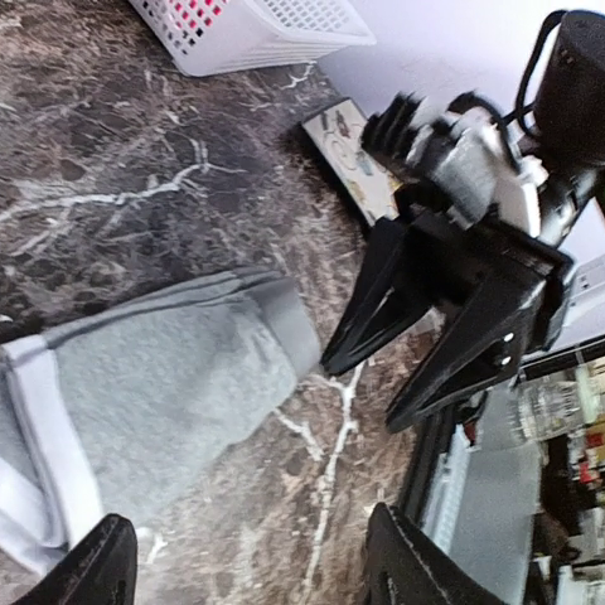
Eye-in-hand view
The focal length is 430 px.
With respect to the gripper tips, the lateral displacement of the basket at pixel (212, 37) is 2.8 cm to the left.
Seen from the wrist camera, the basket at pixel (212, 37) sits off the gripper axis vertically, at 15.9 cm up.
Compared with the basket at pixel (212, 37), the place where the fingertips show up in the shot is lower.
